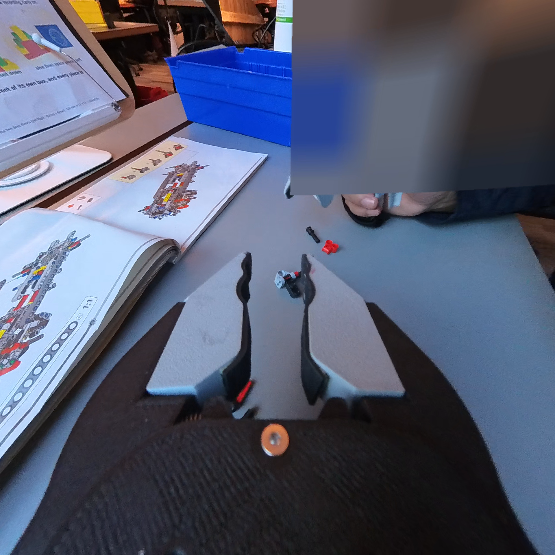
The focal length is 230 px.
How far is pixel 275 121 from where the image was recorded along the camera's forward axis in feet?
1.346

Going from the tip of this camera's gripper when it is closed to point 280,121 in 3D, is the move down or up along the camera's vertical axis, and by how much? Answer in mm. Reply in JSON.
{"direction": "up", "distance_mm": 258}

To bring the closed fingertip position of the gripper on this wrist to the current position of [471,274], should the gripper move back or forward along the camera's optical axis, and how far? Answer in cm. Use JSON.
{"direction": "forward", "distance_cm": 8.9}

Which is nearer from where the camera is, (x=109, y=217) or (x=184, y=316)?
(x=184, y=316)

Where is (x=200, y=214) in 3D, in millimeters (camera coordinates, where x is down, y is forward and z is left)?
(-79, 291, 97)

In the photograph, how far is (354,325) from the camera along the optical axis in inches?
3.28

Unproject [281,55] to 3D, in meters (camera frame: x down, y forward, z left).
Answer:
(-0.486, 0.509, -0.009)

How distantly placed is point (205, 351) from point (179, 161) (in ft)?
1.320

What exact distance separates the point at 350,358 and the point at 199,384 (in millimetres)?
45

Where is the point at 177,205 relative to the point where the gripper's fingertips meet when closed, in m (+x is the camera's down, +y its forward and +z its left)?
(-0.077, 0.149, 0.128)

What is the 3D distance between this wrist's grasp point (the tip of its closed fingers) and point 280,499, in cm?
12.3

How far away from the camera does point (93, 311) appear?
176mm

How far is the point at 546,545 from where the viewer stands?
0.398 ft

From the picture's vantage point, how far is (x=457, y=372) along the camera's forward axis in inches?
6.99

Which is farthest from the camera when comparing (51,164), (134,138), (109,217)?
(134,138)

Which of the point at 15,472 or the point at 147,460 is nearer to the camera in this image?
the point at 147,460

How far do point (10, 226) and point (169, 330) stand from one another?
0.308m

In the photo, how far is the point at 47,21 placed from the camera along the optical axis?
0.965ft

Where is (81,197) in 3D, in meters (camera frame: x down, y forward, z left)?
(-0.106, 0.309, 0.260)

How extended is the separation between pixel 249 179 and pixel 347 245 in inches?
7.48

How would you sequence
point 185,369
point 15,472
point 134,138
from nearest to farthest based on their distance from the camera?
point 185,369 < point 15,472 < point 134,138

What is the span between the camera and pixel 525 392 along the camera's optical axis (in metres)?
0.169

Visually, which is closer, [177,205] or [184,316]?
[184,316]

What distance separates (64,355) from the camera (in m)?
0.159

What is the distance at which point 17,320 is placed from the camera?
0.183m

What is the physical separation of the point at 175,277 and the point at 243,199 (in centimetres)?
15.2

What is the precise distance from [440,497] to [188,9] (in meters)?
3.752
